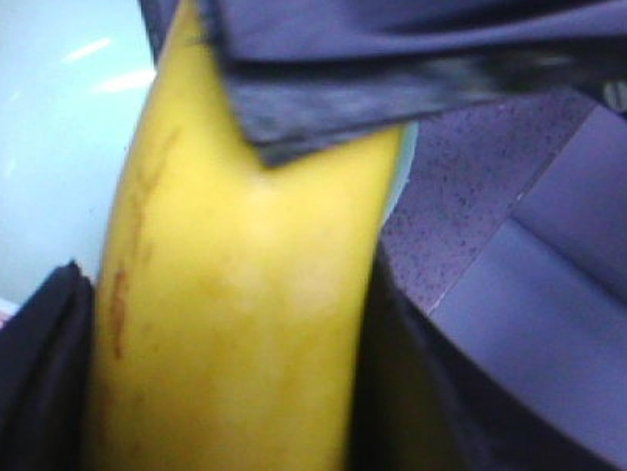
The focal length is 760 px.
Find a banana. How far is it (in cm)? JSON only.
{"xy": [236, 268], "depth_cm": 9.6}
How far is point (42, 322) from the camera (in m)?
0.10
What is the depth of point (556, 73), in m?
0.09
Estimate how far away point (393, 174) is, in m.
0.11
